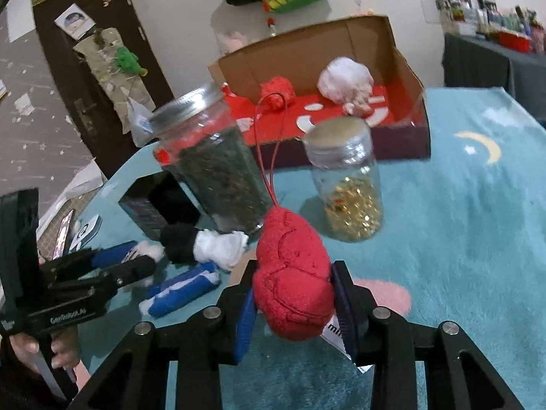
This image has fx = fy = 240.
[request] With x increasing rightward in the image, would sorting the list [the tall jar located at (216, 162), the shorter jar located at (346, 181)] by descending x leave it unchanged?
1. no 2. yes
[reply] 1
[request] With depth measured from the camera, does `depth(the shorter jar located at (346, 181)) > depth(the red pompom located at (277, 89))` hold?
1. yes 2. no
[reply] 2
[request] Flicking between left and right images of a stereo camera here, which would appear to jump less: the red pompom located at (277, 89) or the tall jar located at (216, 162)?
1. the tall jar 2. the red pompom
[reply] 2
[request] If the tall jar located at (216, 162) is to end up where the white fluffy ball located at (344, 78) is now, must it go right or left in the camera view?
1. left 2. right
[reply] 2
